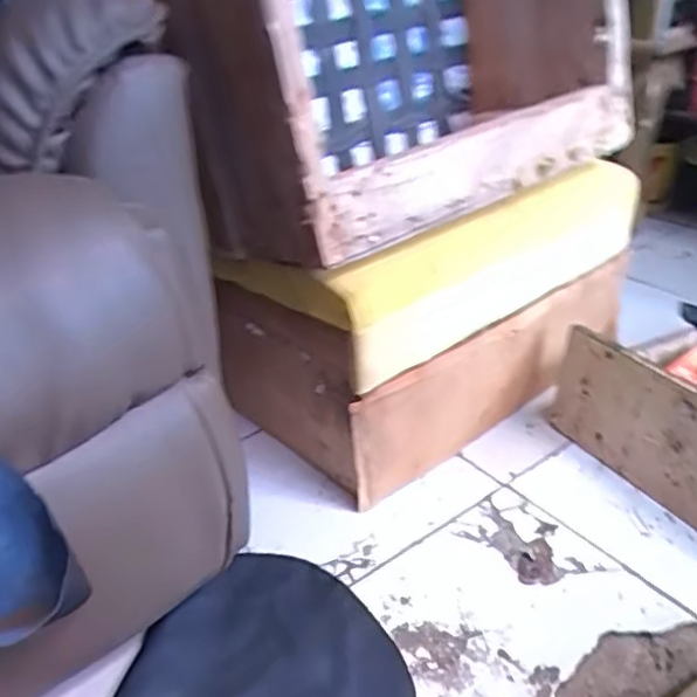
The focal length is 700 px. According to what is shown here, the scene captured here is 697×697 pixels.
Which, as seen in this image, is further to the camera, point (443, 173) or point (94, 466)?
point (443, 173)

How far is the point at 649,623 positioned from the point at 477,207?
0.463 meters

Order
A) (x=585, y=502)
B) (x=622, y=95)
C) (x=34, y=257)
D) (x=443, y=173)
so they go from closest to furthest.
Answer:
1. (x=34, y=257)
2. (x=443, y=173)
3. (x=585, y=502)
4. (x=622, y=95)

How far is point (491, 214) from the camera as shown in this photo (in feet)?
2.654

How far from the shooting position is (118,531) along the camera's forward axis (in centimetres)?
55.4

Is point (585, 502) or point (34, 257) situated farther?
point (585, 502)

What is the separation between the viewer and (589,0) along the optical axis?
0.962m

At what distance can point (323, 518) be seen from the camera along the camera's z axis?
2.676ft

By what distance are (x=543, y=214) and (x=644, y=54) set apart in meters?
0.619

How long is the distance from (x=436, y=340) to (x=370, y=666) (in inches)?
13.38

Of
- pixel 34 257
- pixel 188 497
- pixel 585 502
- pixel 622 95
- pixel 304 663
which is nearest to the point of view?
pixel 34 257

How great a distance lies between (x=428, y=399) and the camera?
0.795m

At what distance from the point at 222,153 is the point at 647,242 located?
1037mm

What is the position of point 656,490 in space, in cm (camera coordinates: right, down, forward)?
(35.7, 16.5, 80.7)

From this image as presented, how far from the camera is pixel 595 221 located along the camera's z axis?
92.7 centimetres

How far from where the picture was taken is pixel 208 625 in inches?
27.73

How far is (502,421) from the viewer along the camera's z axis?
954 millimetres

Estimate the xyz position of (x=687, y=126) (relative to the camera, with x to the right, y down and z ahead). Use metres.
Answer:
(0.665, -0.435, 1.367)

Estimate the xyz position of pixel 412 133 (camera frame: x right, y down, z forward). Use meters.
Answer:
(0.093, -0.314, 1.017)

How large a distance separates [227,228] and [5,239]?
0.309 metres

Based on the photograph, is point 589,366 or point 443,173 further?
point 589,366

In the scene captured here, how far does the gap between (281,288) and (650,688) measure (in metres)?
0.531

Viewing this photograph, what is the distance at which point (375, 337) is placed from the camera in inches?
28.25
